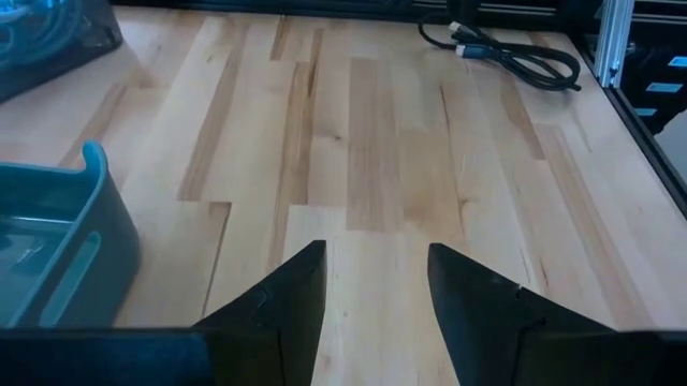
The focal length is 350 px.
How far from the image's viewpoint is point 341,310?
0.22 m

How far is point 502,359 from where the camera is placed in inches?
2.54

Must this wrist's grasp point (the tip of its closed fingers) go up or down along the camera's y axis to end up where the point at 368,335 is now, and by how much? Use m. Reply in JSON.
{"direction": "down", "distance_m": 0.066}

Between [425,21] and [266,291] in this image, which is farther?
[425,21]

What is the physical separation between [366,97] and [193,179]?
0.18 m

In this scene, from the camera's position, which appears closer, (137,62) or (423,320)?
(423,320)

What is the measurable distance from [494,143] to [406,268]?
155 millimetres

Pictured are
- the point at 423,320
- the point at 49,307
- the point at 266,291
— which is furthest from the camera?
the point at 423,320

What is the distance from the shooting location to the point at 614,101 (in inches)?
14.22

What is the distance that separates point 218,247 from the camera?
0.799 feet

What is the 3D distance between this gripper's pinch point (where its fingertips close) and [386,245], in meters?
0.14

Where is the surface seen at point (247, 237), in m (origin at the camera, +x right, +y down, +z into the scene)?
(-0.071, 0.029, 0.249)

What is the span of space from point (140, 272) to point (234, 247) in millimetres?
62

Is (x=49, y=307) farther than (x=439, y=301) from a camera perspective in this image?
Yes

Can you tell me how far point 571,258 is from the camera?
0.823 ft

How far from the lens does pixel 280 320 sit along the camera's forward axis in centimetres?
6.1

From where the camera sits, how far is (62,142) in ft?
0.96

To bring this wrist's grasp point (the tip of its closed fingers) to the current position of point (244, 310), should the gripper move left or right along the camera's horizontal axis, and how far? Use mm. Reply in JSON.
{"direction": "left", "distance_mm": 29}

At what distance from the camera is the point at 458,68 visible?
38.0cm

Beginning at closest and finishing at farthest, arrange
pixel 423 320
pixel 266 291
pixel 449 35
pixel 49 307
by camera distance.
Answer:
1. pixel 266 291
2. pixel 49 307
3. pixel 423 320
4. pixel 449 35

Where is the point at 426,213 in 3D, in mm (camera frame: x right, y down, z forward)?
(62, 13, 268)

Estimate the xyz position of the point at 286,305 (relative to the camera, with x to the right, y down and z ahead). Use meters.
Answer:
(-0.012, 0.021, 0.067)

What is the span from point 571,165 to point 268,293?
32.0cm

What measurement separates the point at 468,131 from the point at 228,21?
307mm

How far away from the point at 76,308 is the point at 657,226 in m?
0.39

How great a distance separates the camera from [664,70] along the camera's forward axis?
1.557 feet

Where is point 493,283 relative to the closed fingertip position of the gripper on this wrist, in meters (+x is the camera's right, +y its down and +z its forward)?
(0.022, 0.000, -0.034)
